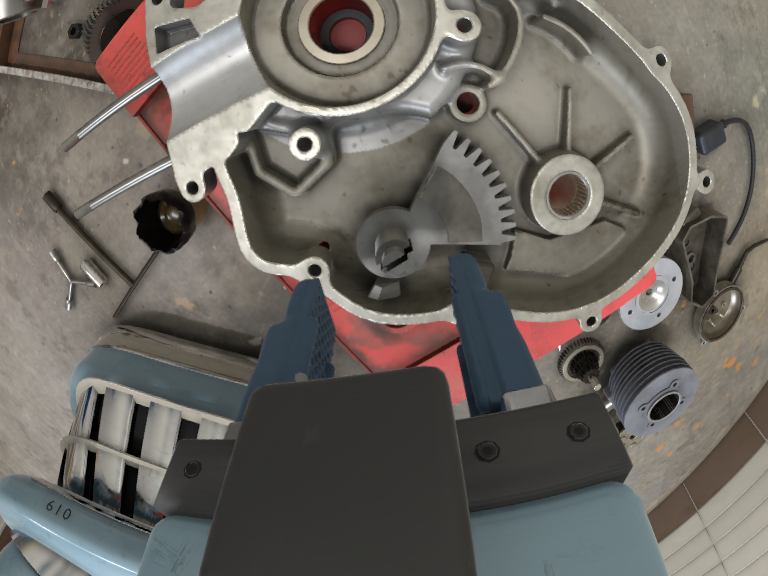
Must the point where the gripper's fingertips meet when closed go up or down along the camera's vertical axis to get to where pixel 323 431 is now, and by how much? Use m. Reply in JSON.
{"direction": "down", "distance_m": 0.016}

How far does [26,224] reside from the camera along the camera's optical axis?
1.516 ft

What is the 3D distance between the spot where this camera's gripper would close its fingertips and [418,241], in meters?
0.07

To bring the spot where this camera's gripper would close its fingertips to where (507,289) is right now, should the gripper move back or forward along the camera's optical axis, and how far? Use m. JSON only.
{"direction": "forward", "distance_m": 0.073}

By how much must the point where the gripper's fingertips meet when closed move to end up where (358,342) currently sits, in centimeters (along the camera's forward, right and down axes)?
(16.4, -2.3, 4.3)

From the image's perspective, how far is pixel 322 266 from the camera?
0.651ft

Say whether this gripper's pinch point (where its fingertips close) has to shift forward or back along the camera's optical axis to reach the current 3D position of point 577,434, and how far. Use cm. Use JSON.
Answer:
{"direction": "back", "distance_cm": 9.7}

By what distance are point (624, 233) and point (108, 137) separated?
0.60 meters

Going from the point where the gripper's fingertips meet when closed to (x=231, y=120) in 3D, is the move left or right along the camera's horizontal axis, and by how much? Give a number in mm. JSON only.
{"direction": "left", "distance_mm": 75}

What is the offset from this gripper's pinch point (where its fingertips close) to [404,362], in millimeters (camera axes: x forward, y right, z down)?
(174, 16, 62)

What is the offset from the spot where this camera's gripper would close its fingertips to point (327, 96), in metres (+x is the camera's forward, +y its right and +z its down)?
(0.016, -0.030, -0.099)

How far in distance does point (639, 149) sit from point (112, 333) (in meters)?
0.69

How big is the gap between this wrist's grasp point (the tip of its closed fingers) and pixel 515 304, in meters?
0.10

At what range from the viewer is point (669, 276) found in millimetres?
451

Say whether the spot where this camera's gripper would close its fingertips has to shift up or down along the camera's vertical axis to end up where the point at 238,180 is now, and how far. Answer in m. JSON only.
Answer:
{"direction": "up", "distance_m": 0.058}

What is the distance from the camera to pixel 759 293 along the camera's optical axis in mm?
515

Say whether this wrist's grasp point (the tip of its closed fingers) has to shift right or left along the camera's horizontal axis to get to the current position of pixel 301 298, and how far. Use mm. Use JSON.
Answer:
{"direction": "left", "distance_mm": 33}

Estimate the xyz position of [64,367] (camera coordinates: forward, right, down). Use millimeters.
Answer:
(615, -688, 171)

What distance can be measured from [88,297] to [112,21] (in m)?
0.45

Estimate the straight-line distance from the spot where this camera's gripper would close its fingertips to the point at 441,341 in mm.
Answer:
175
